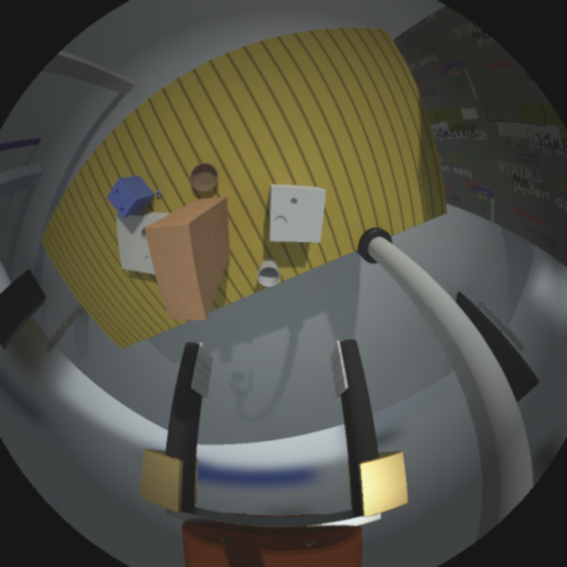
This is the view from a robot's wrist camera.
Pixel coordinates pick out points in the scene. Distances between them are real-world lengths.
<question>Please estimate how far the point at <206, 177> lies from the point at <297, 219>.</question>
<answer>21 cm</answer>
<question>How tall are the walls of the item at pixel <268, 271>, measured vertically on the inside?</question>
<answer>5 cm</answer>
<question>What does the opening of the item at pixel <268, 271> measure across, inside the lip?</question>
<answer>5 cm</answer>
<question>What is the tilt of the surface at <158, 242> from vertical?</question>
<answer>90 degrees</answer>
